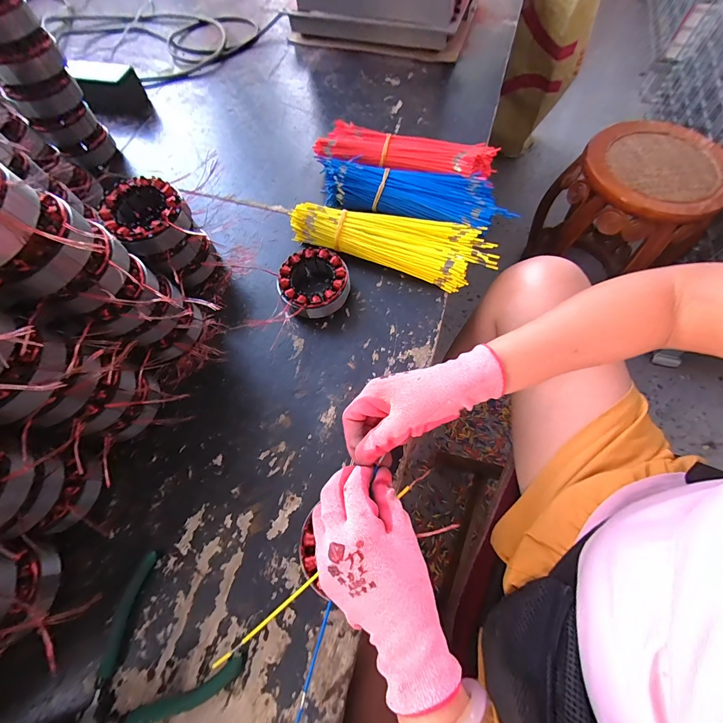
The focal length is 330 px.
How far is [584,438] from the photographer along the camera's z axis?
404mm

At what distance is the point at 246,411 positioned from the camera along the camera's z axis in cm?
38.6

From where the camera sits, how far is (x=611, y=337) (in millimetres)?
285

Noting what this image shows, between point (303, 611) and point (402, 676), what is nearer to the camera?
point (402, 676)

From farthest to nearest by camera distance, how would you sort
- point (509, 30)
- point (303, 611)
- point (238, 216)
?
point (509, 30), point (238, 216), point (303, 611)

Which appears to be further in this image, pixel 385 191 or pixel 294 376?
pixel 385 191

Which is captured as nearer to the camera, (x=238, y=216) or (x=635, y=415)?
(x=635, y=415)

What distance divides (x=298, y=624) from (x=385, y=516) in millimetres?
138

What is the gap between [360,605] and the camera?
236 millimetres

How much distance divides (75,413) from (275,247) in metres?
0.30

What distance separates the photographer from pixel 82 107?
48.9cm

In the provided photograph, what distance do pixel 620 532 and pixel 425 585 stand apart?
18.7 cm

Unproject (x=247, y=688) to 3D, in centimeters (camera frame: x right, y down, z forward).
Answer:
(-9.7, 27.8, 28.2)

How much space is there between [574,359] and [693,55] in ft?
4.64

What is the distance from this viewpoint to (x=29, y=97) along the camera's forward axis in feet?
1.45

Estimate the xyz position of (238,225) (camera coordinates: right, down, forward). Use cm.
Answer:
(-18.3, -20.1, 49.2)

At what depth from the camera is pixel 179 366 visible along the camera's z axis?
1.355 feet

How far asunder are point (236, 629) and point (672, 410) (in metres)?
1.15

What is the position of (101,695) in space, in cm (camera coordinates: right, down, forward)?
(-22.4, 28.8, 28.6)

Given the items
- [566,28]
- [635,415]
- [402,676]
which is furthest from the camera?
[566,28]

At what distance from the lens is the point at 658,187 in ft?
2.35

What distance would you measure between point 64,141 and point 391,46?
59.0 cm

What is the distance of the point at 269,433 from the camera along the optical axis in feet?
1.22
